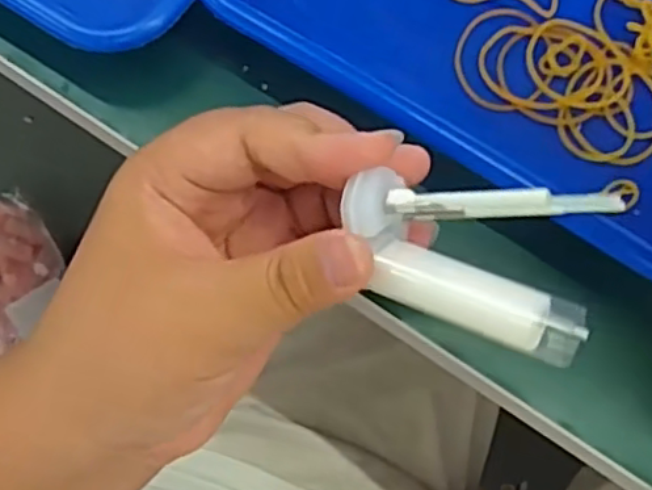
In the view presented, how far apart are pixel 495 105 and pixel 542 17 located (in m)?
0.05

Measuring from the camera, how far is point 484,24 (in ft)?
1.09

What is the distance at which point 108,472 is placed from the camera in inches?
10.52

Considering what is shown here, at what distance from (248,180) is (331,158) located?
31 mm

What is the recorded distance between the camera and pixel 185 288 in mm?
236

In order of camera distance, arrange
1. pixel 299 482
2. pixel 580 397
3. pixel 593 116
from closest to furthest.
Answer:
1. pixel 593 116
2. pixel 580 397
3. pixel 299 482

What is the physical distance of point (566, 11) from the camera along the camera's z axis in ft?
1.11

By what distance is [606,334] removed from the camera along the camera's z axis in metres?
0.33

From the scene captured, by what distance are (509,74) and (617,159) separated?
57 millimetres

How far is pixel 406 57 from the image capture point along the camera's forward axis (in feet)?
1.08

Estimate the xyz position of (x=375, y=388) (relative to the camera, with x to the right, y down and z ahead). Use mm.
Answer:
(32, 89, 495)

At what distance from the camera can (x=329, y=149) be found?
223 millimetres

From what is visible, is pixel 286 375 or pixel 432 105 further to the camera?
pixel 286 375

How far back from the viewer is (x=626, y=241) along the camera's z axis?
0.30 meters

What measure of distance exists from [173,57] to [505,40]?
14.7cm

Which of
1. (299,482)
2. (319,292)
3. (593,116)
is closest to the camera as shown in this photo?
(319,292)

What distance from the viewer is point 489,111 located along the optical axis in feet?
1.06

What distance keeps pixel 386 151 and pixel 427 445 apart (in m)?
0.32

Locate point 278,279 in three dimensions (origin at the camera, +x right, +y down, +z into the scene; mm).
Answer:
(-13, 10, 227)

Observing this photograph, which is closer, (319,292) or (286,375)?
(319,292)

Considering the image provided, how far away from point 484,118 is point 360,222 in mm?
125

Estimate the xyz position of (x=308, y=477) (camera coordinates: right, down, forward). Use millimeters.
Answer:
(-9, 134, 464)

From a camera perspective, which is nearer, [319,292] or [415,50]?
[319,292]
